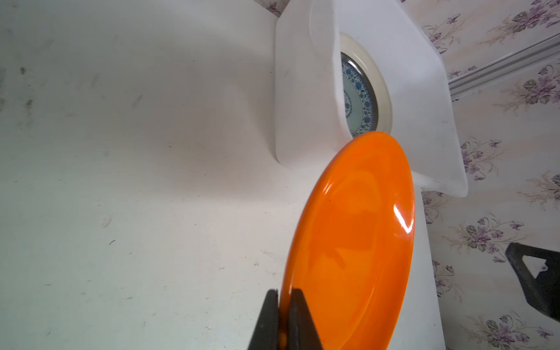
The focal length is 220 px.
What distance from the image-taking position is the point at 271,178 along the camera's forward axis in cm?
32.3

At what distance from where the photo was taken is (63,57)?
211mm

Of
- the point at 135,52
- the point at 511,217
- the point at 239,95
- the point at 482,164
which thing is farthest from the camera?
the point at 482,164

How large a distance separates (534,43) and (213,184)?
0.825 meters

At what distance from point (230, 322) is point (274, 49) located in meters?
0.385

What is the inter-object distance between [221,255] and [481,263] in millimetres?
736

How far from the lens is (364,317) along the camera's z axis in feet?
0.509

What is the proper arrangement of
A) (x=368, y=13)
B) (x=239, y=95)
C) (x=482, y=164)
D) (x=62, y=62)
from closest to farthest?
(x=62, y=62)
(x=239, y=95)
(x=368, y=13)
(x=482, y=164)

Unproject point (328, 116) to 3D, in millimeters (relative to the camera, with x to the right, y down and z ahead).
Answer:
(49, -55, 222)

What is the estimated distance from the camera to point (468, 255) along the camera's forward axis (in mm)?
625

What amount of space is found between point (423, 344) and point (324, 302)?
57.3 centimetres

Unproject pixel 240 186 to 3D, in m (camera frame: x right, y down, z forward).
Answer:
(-0.052, 0.014, 0.291)

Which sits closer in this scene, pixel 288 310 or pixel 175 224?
pixel 288 310

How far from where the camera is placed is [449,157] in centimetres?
46.3

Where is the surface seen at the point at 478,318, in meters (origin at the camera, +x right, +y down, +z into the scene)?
(0.554, 0.372, 0.595)

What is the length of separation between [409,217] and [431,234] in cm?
69.1

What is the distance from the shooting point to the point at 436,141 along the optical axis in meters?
0.488

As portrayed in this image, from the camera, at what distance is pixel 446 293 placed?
25.90 inches

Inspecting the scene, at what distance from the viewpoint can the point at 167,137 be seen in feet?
0.817

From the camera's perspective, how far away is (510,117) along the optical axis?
58.1cm

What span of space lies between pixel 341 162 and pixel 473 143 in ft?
2.522

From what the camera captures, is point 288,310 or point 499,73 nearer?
point 288,310

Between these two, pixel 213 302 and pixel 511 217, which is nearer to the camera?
pixel 213 302
